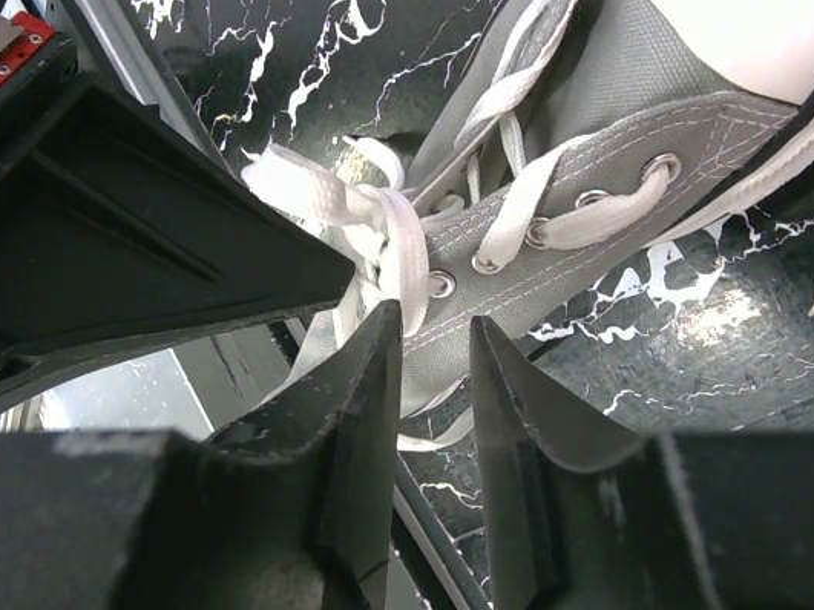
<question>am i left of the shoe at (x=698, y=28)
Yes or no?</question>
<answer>Yes</answer>
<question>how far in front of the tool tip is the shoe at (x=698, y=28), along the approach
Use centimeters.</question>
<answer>3.3 cm</answer>
